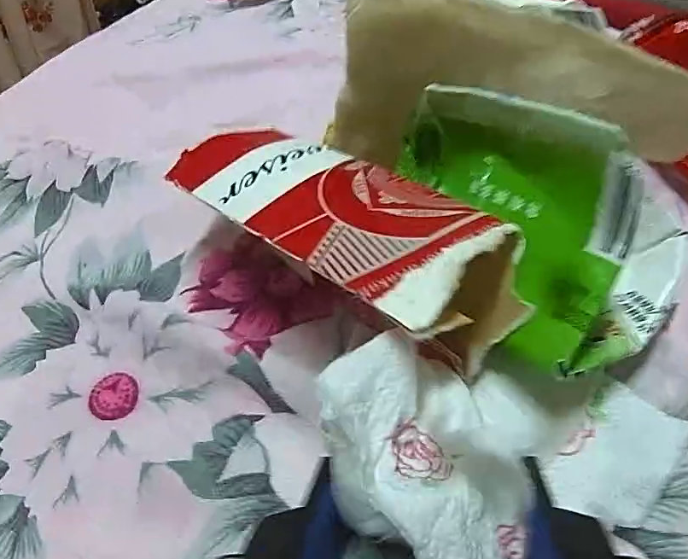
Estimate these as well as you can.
Is the crumpled white tissue near (421, 451) less than 50 mm from the camera? Format: JSON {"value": false}
what depth is the spot at (486, 17) at
Give it in mm. Format: JSON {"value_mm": 133}
In terms of depth, which comes first from the camera: the flowered pink tablecloth near (2, 238) or the torn red-and-white carton near (344, 221)? Format: JSON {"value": "torn red-and-white carton"}
Between the spot at (586, 18) and the spot at (89, 319), what's closest to the camera? Format: JSON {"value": "spot at (586, 18)"}
Distance from camera to the spot at (548, 476): does it exceed 200 mm? Format: JSON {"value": false}
From the camera, how far is the spot at (332, 76)? Give it in mm. Format: JSON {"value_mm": 273}
is the camera less than 73 mm away from the spot at (300, 438)
Format: JSON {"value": false}
Judging from the image, how far is the torn red-and-white carton near (344, 221) from the flowered pink tablecloth near (2, 238)? Give it in mm. Format: JSON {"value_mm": 197}
